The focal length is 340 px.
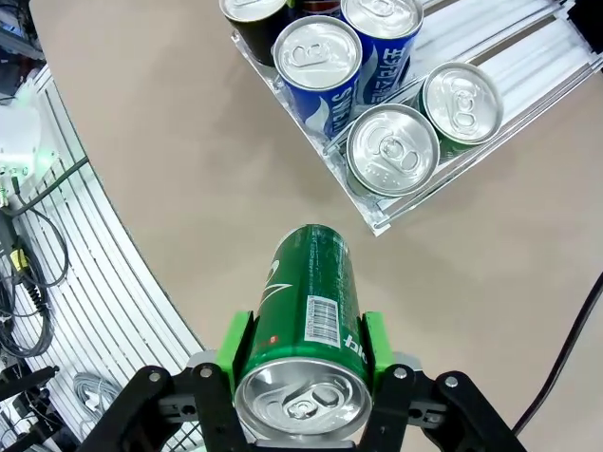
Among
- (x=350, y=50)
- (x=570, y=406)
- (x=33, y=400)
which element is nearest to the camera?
(x=350, y=50)

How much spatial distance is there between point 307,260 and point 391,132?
0.085 meters

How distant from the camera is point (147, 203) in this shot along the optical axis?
0.351 m

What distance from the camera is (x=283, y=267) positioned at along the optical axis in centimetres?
16.3

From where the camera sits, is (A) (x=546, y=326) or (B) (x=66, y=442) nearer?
(A) (x=546, y=326)

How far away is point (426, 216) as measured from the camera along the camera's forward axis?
314 millimetres

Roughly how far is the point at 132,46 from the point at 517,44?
45.5cm

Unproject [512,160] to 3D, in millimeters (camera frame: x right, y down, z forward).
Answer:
(216, -69, 300)

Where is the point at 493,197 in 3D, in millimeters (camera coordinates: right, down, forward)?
(192, -29, 304)

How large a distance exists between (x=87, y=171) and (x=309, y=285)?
54.1 cm

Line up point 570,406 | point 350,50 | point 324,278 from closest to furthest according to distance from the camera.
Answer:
point 324,278 < point 350,50 < point 570,406

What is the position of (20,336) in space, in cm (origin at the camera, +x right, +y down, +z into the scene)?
(-62.7, 24.1, 54.5)

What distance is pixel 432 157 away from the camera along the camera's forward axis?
0.179 m

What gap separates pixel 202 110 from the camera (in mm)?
339

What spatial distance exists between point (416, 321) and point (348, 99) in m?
0.223

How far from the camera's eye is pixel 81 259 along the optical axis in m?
0.518

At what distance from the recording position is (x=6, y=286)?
1.779ft

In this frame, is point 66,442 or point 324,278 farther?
point 66,442

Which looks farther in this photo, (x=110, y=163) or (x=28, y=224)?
(x=28, y=224)

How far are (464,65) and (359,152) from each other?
0.087m

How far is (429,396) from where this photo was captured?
3.73 inches

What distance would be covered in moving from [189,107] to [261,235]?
6.28 inches

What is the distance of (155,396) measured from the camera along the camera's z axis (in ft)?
0.294
